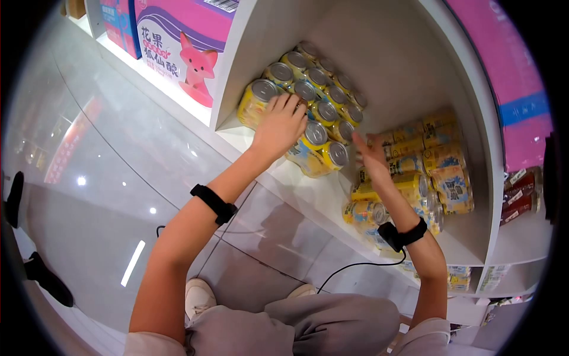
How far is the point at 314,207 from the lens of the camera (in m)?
0.468

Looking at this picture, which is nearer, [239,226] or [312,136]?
[312,136]

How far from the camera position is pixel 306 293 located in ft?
1.640

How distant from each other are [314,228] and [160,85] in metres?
0.621

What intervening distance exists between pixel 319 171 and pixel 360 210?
0.154m

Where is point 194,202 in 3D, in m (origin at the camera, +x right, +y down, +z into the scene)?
(-0.120, 0.032, 0.234)

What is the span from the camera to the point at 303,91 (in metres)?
0.360

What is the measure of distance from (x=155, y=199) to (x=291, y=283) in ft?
1.629

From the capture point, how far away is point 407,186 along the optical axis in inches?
13.33

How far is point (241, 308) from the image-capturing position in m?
0.476

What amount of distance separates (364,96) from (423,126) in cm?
19.8

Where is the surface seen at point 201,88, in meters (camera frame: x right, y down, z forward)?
(-0.161, -0.184, 0.315)

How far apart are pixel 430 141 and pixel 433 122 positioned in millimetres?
71

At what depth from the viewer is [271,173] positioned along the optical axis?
16.78 inches

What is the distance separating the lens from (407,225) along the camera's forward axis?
0.833 feet

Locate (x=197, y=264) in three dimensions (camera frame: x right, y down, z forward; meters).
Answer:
(-0.224, 0.233, 0.422)

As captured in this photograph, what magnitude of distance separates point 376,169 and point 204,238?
0.294 m

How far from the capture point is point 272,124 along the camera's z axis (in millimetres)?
303

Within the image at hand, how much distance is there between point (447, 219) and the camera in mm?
376
